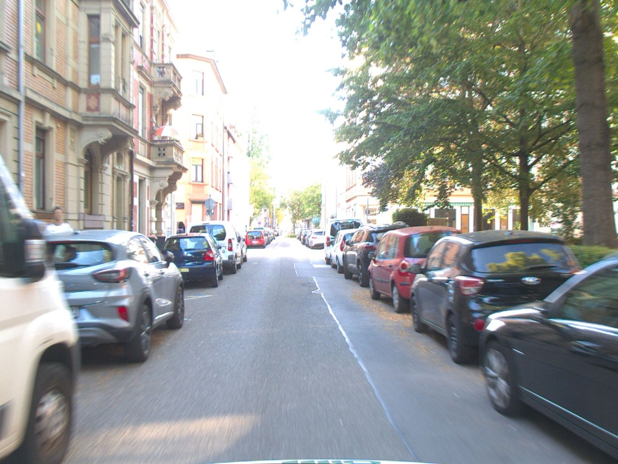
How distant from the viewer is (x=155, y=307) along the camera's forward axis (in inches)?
277

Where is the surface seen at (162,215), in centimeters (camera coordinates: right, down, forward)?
(-721, -77, 3066)

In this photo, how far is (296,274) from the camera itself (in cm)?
2084

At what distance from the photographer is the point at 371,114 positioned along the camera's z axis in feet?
93.2

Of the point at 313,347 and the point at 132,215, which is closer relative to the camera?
the point at 313,347

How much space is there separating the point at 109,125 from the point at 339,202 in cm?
4804

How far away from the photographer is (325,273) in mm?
22144

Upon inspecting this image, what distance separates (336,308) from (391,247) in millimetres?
1855

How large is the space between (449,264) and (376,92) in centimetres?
1469

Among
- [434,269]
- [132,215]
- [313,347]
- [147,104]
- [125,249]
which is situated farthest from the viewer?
[147,104]

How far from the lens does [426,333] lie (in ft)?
31.3

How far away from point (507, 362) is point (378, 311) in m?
6.69

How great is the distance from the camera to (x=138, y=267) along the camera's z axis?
7.43m

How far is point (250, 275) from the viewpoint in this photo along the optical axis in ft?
67.0

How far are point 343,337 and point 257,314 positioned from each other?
2745 millimetres

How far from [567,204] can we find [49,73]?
15.1m

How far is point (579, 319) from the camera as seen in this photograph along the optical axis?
14.4 feet

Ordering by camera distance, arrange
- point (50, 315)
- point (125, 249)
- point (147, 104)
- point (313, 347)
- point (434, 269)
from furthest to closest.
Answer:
point (147, 104) → point (434, 269) → point (313, 347) → point (125, 249) → point (50, 315)

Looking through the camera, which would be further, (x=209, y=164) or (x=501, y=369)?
(x=209, y=164)

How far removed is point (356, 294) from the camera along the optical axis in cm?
1537

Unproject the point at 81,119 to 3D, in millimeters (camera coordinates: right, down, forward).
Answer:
(-6609, -3111, 18000)

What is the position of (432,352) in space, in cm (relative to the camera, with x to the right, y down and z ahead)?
(159, 148, 810)

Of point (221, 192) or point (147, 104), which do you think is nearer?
point (147, 104)
